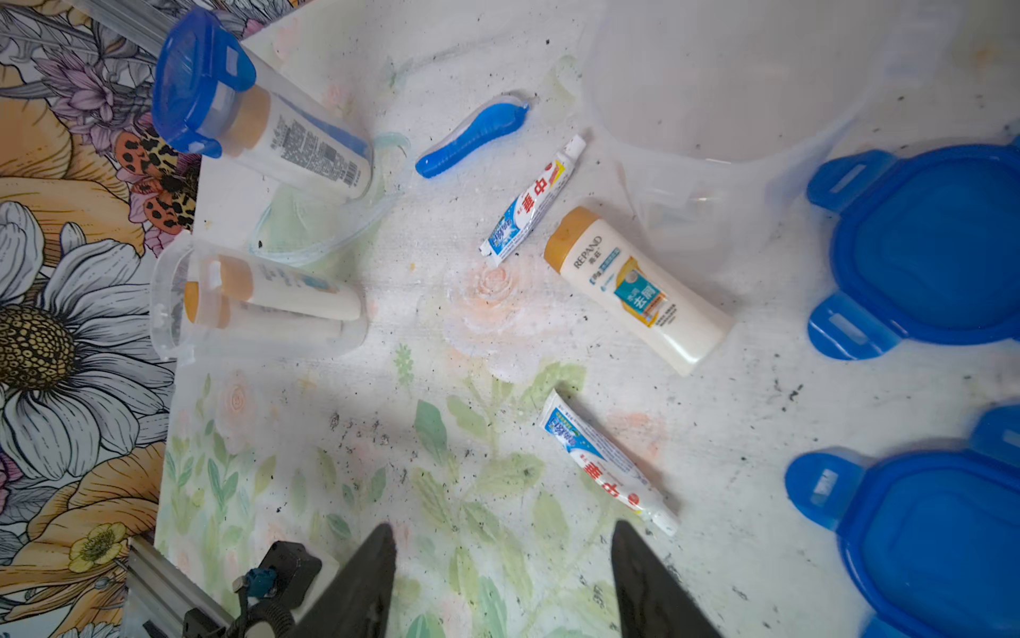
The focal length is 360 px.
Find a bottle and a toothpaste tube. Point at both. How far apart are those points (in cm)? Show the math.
Bottle: pixel (596, 260), depth ≈ 22.8 cm
Toothpaste tube: pixel (589, 448), depth ≈ 23.0 cm
Offset in the image plane ≈ 11.2 cm
Depth offset = 23.0 - 22.8 = 0.2 cm
Total distance = √(offset in the image plane² + depth offset²) = √(11.2² + 0.2²) = 11.2 cm
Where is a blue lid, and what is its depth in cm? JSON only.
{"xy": [203, 67], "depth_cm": 23.3}
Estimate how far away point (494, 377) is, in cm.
28.3
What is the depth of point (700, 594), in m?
0.21
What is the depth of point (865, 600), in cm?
17.5
